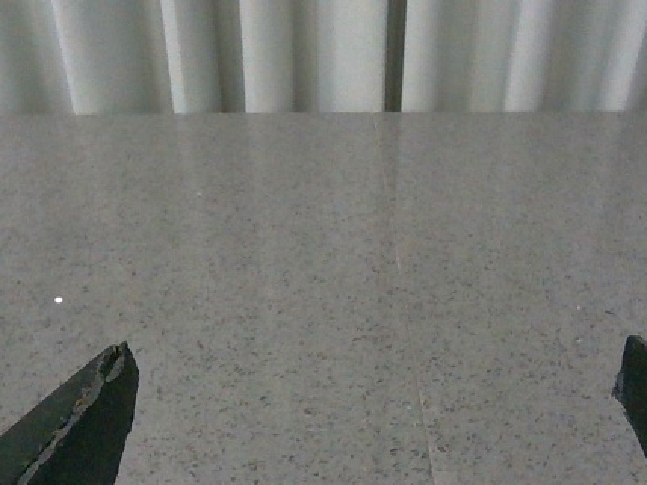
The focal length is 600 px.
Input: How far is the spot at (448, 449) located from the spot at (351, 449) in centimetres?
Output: 4.6
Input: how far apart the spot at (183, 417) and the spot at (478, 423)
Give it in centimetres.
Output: 14.7
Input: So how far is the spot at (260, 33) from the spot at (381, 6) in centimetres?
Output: 13.5
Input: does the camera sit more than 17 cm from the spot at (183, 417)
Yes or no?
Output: Yes
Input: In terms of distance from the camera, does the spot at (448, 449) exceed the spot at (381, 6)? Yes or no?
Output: No
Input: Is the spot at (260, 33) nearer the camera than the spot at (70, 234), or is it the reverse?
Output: spot at (70, 234)
